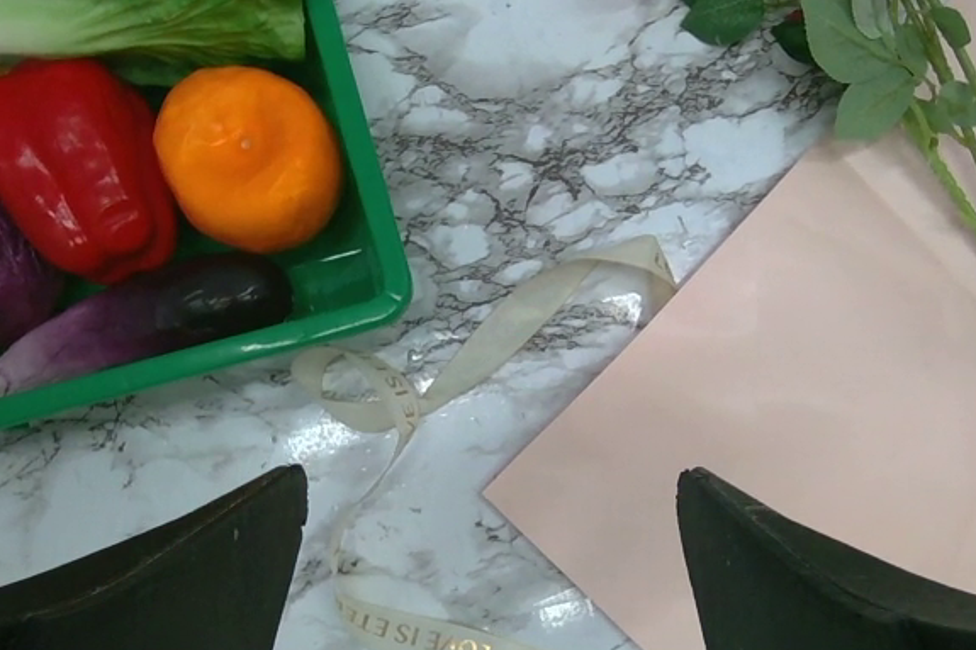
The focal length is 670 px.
Query: Is the gripper going to be short of the green tray seen at <348, 275> even after moving 40 centimeters in the direction it points? (yes/no)
Result: no
Query: how far is the hand from the paper seen at <846, 365> at the finger tips
I need it in cm.
Result: Approximately 28.2 centimeters.
Query: Which way to the green tray seen at <348, 275> from the tool tip, left or right?
Result: Left, as far as I can tell.
